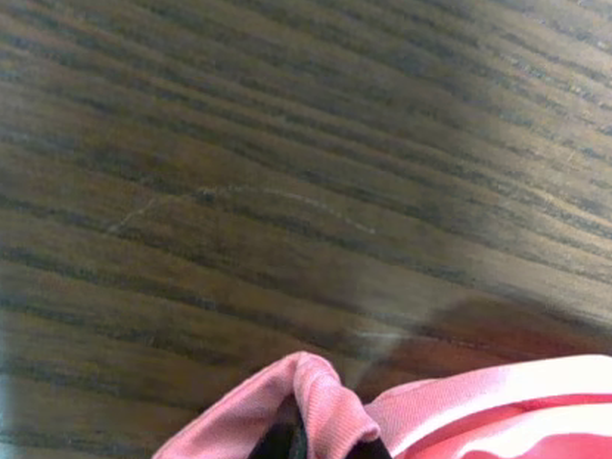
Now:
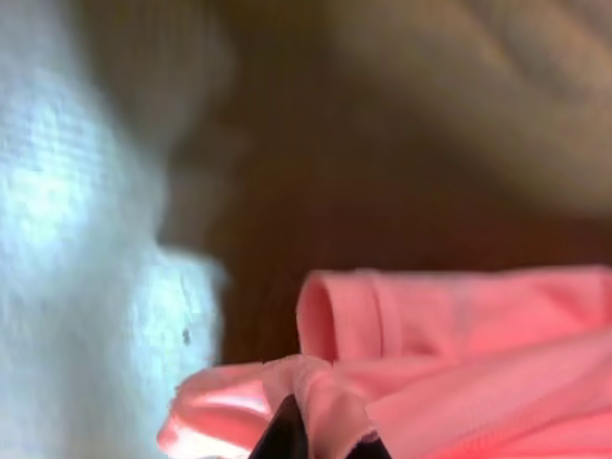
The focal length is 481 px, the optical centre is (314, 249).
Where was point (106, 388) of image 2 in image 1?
out of view
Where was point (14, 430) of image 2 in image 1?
out of view
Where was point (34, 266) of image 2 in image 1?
out of view
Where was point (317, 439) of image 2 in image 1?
on the gripper
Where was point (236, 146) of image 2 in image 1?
out of view
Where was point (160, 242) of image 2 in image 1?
out of view
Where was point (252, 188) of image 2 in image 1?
out of view
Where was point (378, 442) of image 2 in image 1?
on the gripper
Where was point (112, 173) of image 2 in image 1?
out of view
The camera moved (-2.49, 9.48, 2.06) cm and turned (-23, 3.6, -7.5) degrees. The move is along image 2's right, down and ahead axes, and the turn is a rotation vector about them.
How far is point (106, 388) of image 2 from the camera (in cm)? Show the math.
Match in image 1: out of view, so can't triangulate
Depth by eye ≈ 15.9 cm
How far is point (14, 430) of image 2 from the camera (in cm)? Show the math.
Match in image 1: out of view, so can't triangulate
Depth by eye ≈ 15.8 cm
